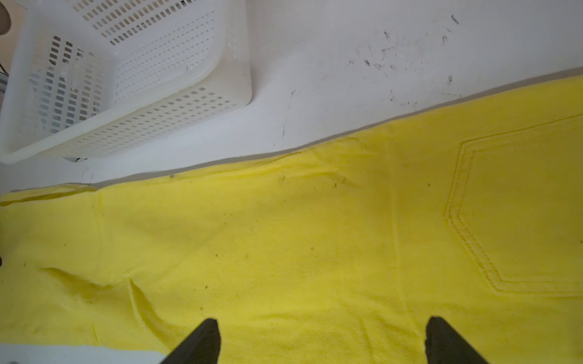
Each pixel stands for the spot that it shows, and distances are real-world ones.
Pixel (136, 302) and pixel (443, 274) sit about 33.7cm from each other.
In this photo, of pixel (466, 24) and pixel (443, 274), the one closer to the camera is pixel (443, 274).
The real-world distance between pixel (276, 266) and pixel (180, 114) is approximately 20.2cm.
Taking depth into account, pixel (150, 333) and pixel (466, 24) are 46.4cm apart.
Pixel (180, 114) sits 31.8cm from the camera.
